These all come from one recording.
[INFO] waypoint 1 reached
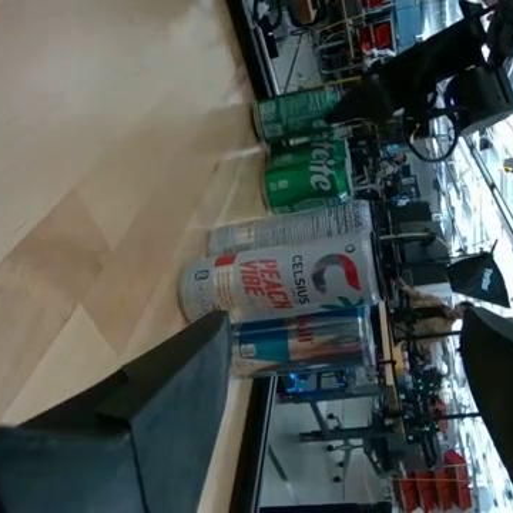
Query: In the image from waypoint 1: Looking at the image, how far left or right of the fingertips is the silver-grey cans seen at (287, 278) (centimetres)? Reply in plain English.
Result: Centering the tool tip on the silver-grey cans seen at (287, 278) calls for a sideways translation of 1.4 cm to the left.
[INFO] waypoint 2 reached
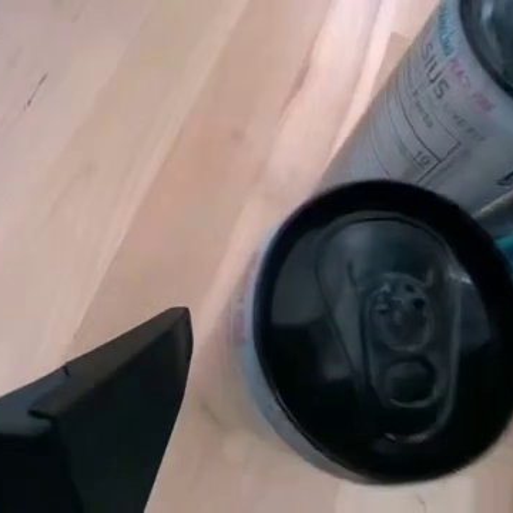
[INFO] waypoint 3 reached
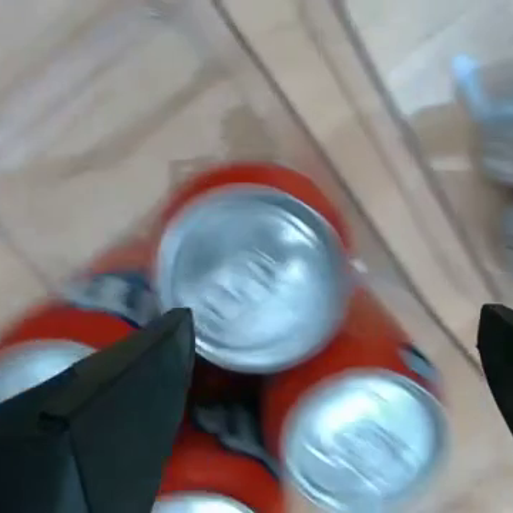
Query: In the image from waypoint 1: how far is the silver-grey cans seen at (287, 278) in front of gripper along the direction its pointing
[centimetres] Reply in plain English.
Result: Ignoring sideways offset, the silver-grey cans seen at (287, 278) are ahead of the fingertips along the gripper's axis by 22.3 cm.
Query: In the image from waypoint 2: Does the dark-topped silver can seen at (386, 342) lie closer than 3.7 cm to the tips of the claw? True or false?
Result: True.
